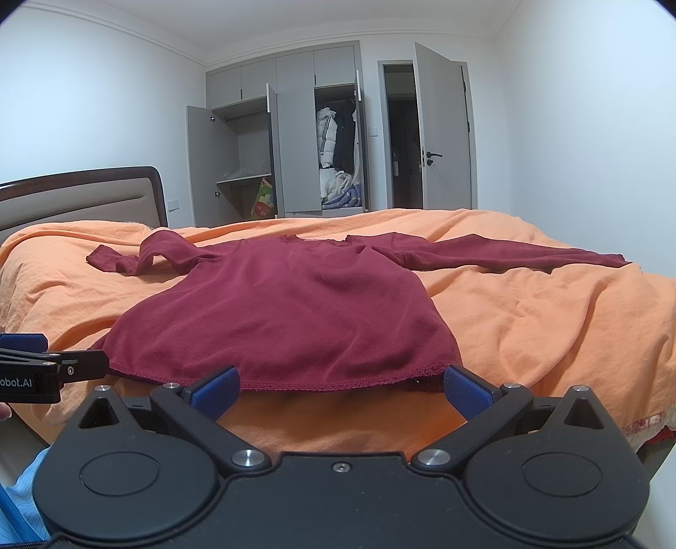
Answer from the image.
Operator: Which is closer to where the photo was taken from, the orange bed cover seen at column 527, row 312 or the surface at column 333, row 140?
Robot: The orange bed cover seen at column 527, row 312 is in front.
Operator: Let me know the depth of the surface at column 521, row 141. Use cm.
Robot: It's roughly 223.7cm from the lens.
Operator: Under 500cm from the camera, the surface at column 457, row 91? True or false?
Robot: True.
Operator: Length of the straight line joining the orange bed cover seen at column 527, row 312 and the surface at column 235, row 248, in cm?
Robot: Approximately 50.3cm.
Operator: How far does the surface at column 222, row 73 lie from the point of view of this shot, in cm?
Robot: Somewhere near 267.8cm.
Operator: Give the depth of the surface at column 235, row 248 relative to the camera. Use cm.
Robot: Looks like 57.1cm.
